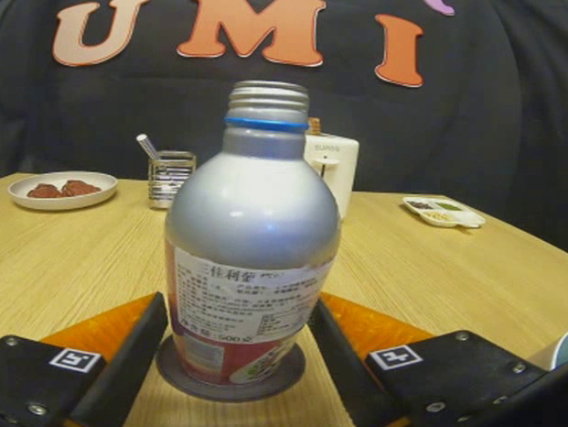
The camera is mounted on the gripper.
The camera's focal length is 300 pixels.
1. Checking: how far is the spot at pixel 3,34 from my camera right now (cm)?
Roughly 48.2 centimeters from the viewpoint.
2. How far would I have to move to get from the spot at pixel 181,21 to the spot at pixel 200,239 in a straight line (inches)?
approx 32.2 inches
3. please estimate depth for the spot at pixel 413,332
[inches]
Roughly 4.3 inches from the viewpoint.
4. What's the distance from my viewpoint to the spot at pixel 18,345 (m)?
Estimated at 0.060 meters.
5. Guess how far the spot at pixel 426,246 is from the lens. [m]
That's 0.417 meters.
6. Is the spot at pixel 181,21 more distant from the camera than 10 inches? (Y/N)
Y
